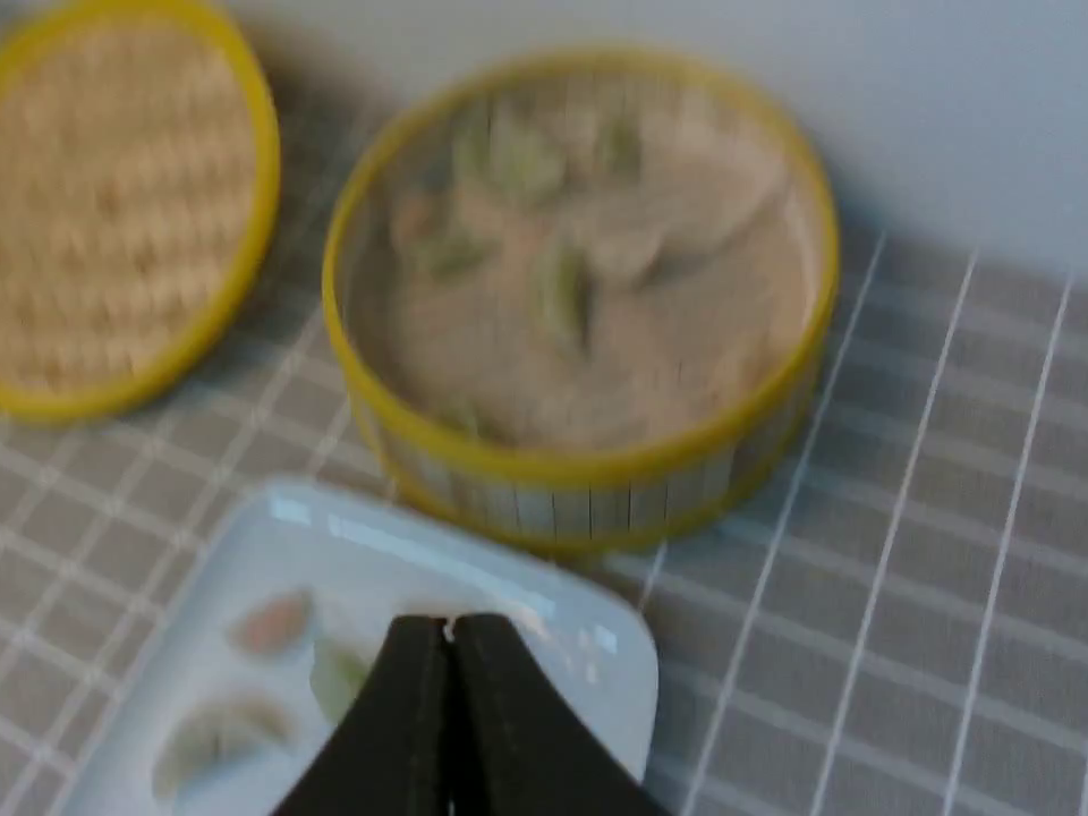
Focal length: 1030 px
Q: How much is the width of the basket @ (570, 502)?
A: Around 254 mm.
